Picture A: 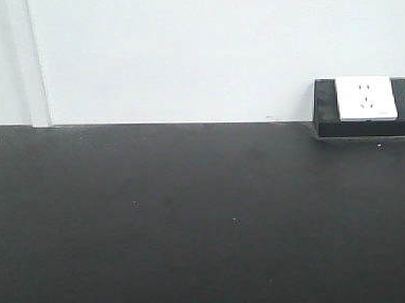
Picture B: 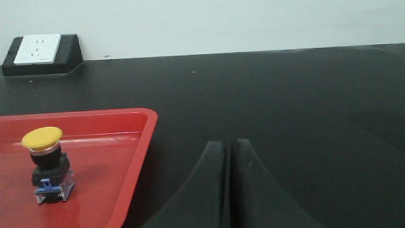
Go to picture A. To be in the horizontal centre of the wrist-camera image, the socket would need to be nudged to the left.
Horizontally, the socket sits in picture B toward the left.
